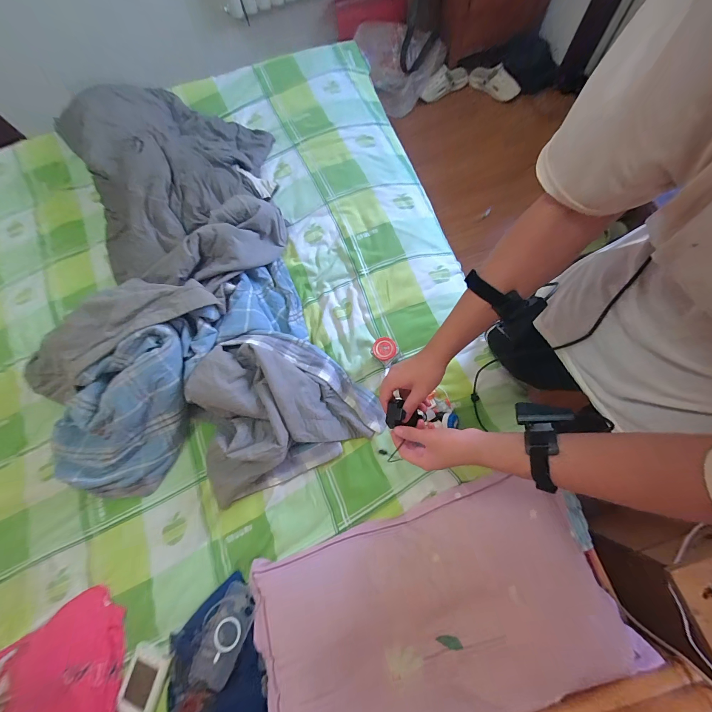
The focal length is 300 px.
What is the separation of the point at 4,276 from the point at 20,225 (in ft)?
0.606

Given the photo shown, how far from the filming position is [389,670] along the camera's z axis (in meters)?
0.590

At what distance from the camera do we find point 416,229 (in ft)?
3.270

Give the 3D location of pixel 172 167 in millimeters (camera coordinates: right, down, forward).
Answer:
(-578, -594, 959)

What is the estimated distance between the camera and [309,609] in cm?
63.8

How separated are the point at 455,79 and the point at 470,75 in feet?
0.279

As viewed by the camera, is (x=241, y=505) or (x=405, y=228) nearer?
(x=241, y=505)

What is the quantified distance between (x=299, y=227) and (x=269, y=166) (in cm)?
28.4

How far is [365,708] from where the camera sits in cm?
56.0

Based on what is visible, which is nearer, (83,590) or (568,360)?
(568,360)

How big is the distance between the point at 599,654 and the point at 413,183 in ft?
4.294

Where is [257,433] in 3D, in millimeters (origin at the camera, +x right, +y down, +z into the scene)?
(-239, 187, 733)

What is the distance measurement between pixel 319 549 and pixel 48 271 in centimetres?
124.7

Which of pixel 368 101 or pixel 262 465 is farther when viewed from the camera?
pixel 368 101

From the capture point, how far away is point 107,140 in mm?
950

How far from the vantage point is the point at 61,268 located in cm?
103.6

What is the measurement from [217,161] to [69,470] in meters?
0.956

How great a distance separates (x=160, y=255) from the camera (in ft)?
2.861

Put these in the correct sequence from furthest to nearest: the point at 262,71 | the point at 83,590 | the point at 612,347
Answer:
the point at 262,71
the point at 83,590
the point at 612,347

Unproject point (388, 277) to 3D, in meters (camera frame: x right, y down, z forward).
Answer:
(0.099, -0.240, 0.927)

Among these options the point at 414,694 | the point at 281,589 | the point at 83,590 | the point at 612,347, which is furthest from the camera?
the point at 83,590

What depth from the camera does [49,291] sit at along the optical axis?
3.336 feet

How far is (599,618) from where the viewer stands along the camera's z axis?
61.8 centimetres
